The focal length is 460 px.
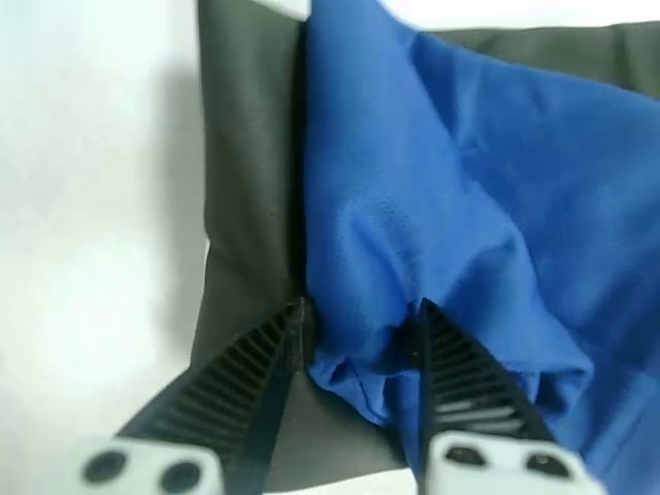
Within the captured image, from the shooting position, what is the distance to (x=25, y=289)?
170mm

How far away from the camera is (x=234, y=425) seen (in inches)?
3.42

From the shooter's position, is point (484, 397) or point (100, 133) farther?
point (100, 133)

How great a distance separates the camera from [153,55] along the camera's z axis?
17.0 cm

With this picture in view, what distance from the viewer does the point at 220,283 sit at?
0.504ft

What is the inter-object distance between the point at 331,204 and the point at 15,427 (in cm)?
15.0

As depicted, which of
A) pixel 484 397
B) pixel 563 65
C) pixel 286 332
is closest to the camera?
pixel 484 397

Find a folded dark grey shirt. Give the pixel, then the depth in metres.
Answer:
(249, 155), 0.142 metres

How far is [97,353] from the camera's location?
0.175m

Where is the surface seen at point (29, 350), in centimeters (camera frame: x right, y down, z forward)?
(-11.4, 3.8, 17.2)

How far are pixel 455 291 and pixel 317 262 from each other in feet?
0.147

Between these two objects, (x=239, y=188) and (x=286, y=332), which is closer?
(x=286, y=332)

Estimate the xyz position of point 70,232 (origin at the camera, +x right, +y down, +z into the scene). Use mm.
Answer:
(-98, -6, 171)

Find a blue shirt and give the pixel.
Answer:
(443,197)

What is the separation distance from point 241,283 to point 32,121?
0.322 ft

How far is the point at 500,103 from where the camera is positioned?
0.155 metres

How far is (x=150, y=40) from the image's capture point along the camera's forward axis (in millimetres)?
170

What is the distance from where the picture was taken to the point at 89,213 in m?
0.171

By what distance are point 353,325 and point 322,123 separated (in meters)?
0.059
